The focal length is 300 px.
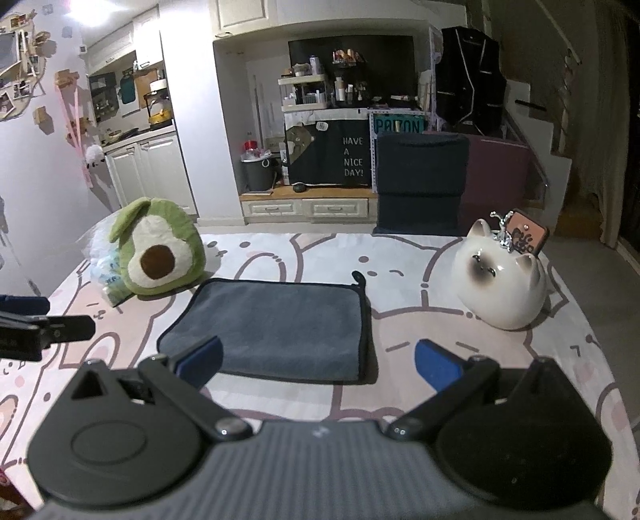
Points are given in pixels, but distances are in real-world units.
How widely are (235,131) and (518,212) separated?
6.881 ft

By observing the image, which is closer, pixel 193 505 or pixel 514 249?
pixel 193 505

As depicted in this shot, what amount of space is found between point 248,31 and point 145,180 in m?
1.543

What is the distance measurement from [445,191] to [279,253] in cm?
83.5

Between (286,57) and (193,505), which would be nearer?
(193,505)

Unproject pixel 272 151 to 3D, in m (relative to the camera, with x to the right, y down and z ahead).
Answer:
(-0.380, -0.960, 2.223)

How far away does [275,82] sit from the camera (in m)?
2.000

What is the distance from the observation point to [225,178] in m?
2.104

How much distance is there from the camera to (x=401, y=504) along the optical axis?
35mm

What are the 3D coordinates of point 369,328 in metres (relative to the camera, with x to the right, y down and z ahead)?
(0.069, 0.079, 0.409)

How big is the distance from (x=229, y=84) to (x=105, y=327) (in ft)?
6.572

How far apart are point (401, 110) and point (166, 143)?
178.0cm

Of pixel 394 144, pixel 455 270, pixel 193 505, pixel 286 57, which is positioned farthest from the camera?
pixel 286 57

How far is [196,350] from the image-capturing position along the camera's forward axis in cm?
10.6

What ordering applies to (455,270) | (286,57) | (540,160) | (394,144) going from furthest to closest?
(286,57)
(540,160)
(394,144)
(455,270)

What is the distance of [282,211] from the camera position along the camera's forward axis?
86.75 inches

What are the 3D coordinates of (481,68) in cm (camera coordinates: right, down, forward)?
(97.3, -122.5, 128.5)

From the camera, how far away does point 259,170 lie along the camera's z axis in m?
2.102

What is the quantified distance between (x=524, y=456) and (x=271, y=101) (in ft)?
8.338

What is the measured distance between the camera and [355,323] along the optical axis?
0.405 meters

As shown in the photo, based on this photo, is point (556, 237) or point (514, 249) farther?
point (556, 237)

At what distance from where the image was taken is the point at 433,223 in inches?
46.87

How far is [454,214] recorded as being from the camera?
1.156 meters
